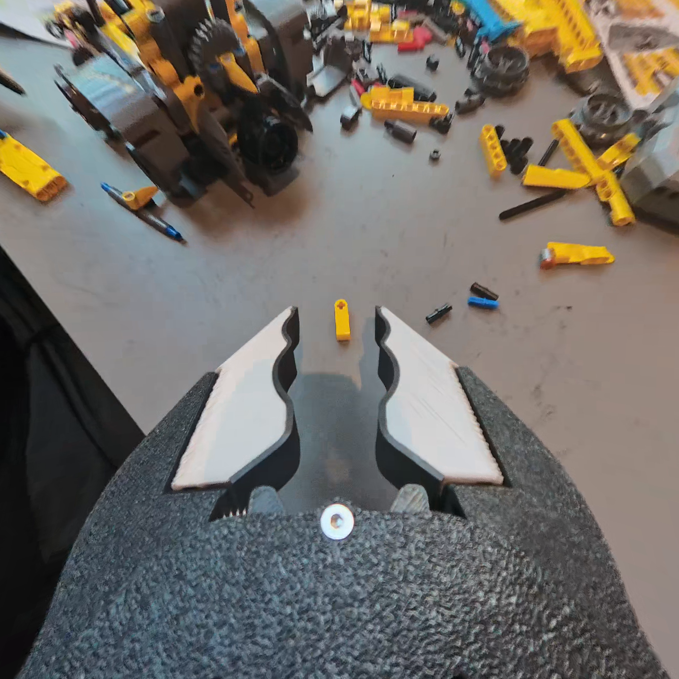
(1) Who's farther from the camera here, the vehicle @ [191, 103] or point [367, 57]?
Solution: point [367, 57]
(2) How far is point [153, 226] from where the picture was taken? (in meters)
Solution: 0.193 meters
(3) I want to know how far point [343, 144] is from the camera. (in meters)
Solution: 0.209 meters
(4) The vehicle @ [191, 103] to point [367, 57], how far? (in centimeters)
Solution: 15.7 centimeters
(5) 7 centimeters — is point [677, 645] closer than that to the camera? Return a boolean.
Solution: false
